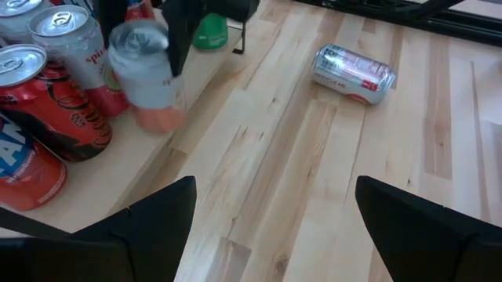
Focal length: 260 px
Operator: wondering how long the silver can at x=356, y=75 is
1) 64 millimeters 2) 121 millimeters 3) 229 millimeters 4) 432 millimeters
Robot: 2)
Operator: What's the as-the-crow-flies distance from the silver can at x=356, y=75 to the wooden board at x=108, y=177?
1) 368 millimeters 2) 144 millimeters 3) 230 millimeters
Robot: 1)
